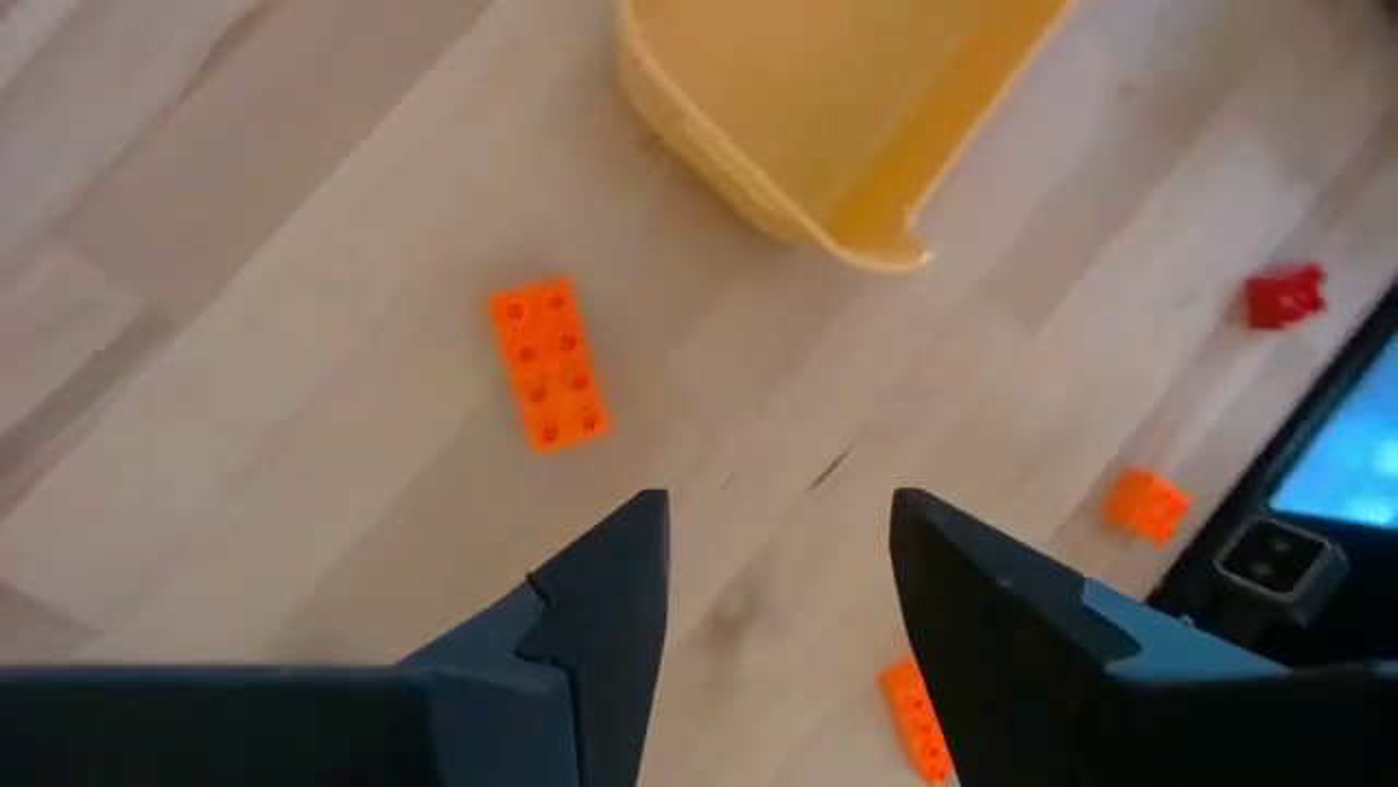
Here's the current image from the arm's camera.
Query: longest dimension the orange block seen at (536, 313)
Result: 2.5 in
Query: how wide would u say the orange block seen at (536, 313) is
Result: 1.2 in
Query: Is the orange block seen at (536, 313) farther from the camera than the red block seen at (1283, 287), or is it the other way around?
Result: the red block
